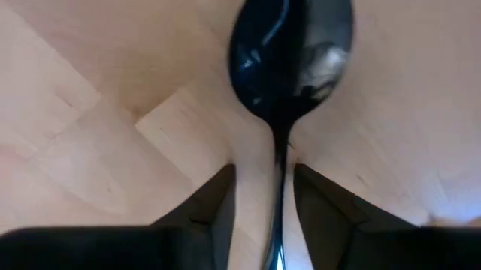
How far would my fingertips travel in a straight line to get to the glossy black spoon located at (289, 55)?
About 53 millimeters
